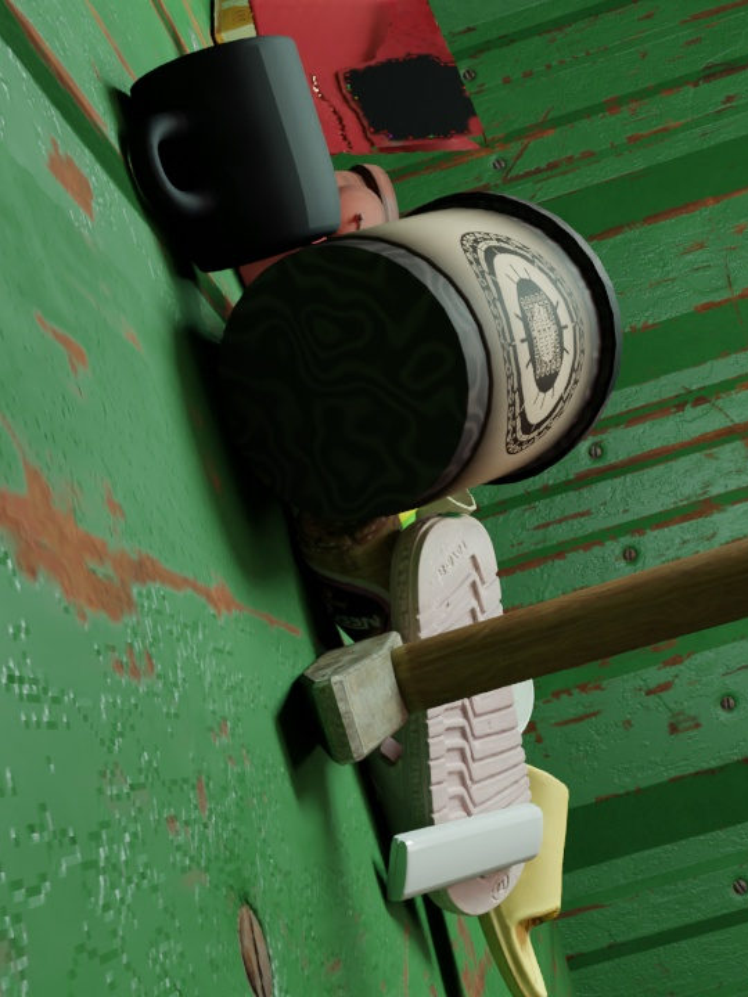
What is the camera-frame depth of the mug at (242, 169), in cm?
61.5
